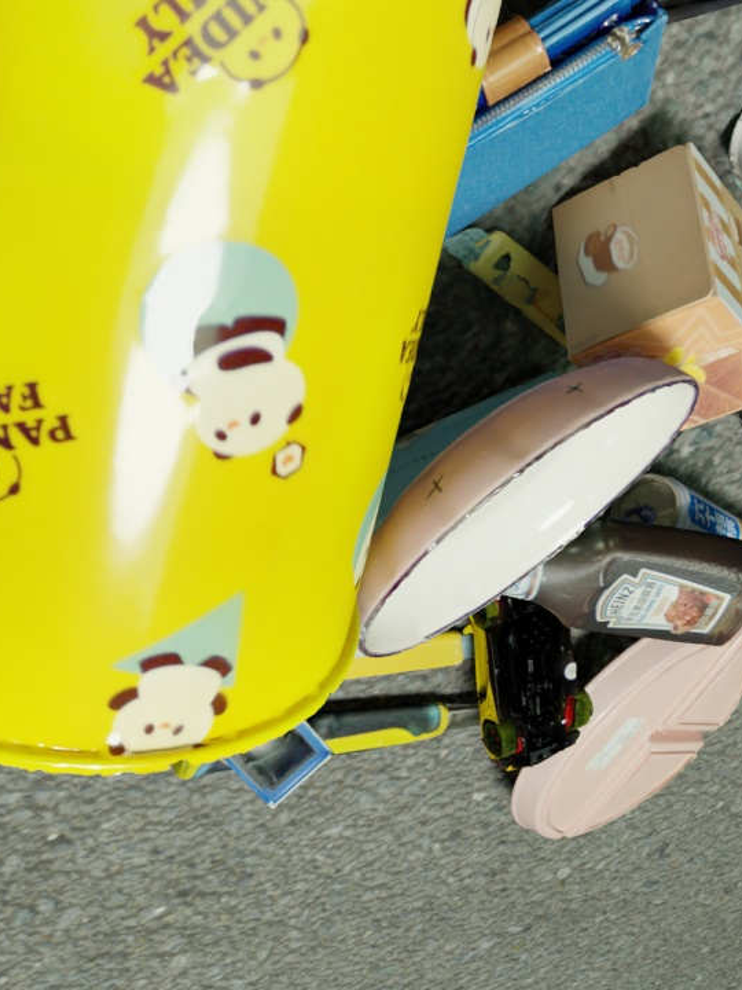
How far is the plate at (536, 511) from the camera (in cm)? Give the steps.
Edges: (360, 649), (698, 384)
True span ≈ 19.5 cm
Apparent span = √((698 − 360)² + (649 − 384)²) = 429 px
Focal length ≈ 1260 px
Distance = focal length × true span ÷ apparent span = 1260 × 19.5 ÷ 429 = 57.3 cm
